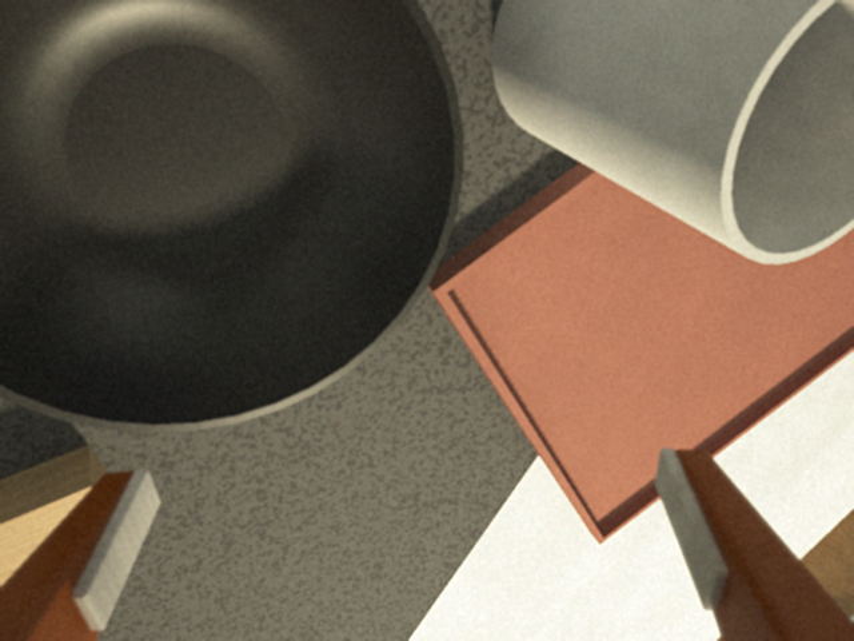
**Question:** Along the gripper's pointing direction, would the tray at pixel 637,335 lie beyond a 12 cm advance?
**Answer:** Yes

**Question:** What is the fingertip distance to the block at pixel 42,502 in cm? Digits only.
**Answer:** 15.9

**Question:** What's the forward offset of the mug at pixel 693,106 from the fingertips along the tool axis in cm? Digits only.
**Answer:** 6.3

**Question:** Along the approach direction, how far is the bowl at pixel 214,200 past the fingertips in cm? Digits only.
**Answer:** 10.4

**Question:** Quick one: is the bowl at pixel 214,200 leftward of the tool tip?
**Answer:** Yes

